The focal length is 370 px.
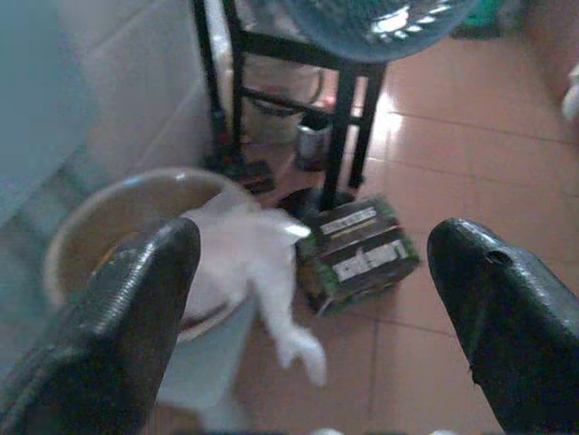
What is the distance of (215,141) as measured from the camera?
97.2cm

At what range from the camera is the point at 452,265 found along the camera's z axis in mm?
89

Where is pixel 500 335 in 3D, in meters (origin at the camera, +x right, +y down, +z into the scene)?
(0.040, 0.023, 0.070)

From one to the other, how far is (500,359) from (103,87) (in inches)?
25.76

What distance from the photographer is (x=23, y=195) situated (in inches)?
17.21

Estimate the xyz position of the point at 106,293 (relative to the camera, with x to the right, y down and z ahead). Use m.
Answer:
(-0.032, 0.013, 0.062)

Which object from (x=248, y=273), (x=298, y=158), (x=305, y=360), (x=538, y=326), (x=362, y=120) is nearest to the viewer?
(x=538, y=326)

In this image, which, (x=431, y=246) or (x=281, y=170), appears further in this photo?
(x=281, y=170)

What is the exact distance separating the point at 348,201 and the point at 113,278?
920 mm

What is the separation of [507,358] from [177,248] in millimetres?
72

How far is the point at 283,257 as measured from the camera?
438 millimetres

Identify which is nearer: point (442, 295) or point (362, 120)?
point (442, 295)

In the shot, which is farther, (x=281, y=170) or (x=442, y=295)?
(x=281, y=170)

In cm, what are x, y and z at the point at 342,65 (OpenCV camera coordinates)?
(8.2, -24.7, 60.1)

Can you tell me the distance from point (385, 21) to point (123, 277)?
0.442 metres

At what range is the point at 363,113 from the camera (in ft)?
2.818

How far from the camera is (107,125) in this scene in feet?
1.983

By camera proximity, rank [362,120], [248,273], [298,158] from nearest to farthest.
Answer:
[248,273]
[362,120]
[298,158]

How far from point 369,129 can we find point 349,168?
192 mm

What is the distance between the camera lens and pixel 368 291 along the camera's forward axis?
0.776m

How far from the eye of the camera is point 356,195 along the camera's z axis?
1017 mm

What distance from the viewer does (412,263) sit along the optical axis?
759 mm

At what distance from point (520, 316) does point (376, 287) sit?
737 millimetres
